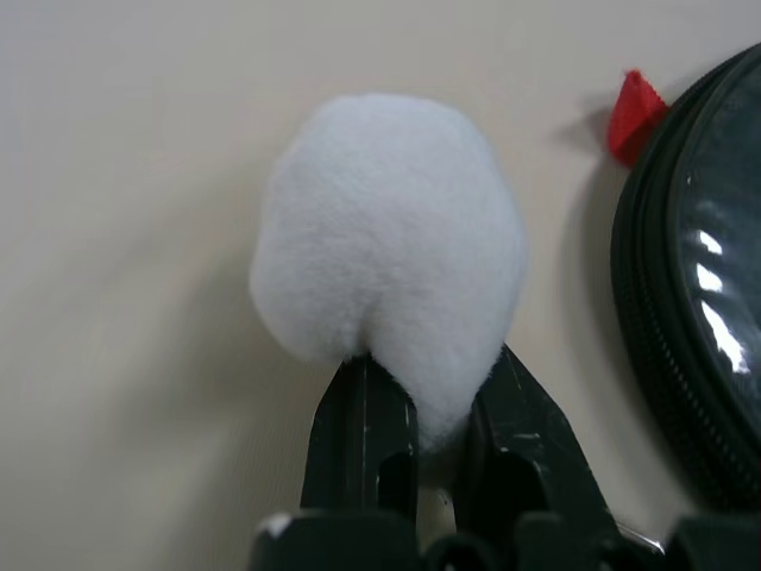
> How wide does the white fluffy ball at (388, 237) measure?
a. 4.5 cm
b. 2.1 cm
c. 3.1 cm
a
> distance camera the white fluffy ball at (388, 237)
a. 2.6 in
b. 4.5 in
a
